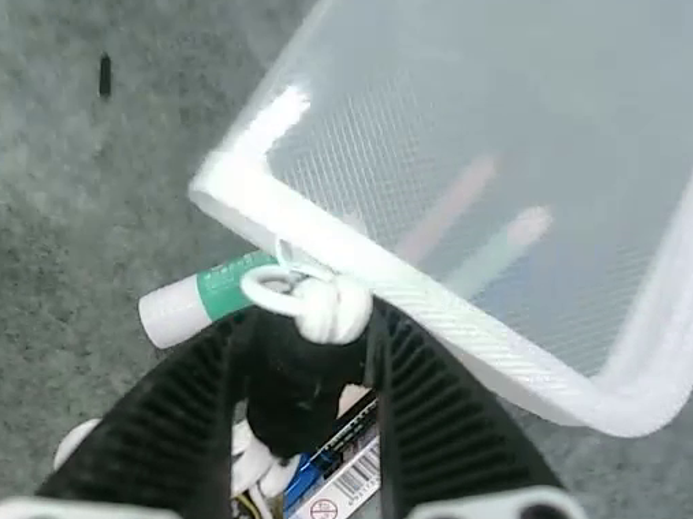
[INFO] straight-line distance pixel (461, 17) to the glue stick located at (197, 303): 12.8 cm.
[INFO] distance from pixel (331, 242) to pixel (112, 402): 11.9 cm.
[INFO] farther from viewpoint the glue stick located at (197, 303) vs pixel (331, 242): The glue stick located at (197, 303).
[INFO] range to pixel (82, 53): 19.7 cm.
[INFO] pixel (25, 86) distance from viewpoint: 19.8 cm.
